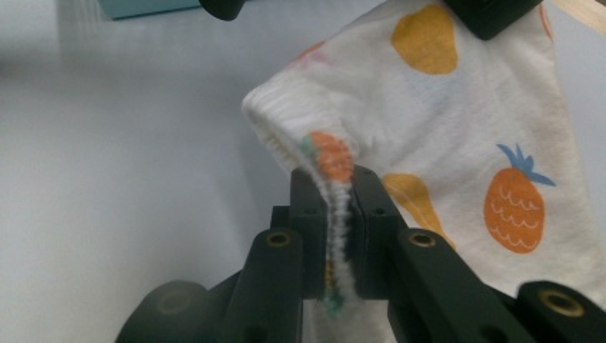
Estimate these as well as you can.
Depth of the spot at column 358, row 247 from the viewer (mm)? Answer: 80mm
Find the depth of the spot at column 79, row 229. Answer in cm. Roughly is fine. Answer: 15cm
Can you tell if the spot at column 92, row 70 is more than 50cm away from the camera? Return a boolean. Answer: false
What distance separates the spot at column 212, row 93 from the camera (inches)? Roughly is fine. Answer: 8in
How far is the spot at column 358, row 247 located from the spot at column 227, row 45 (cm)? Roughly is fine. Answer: 21cm
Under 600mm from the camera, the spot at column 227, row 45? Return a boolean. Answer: true
